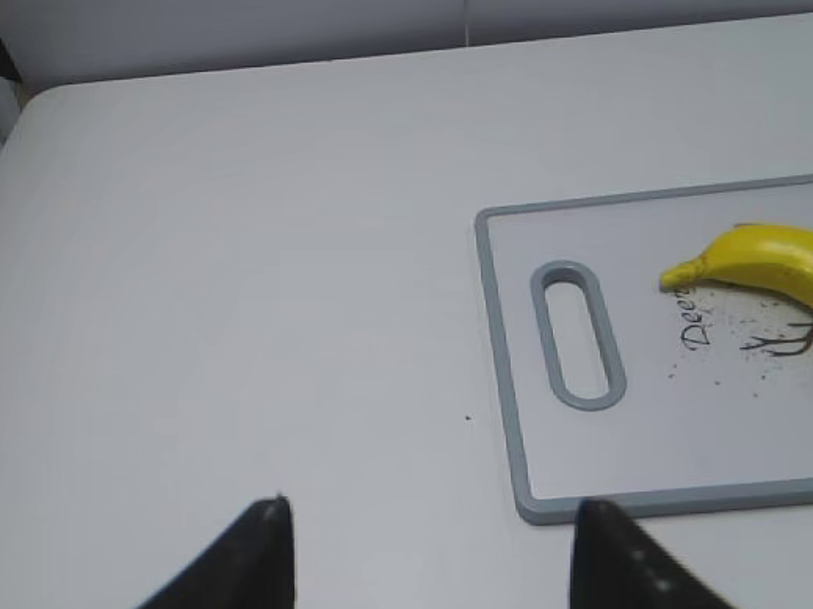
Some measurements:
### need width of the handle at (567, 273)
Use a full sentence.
The estimated width of the handle at (567, 273) is 1.5 in.

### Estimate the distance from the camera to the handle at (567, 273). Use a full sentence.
The handle at (567, 273) is at a depth of 18.5 in.

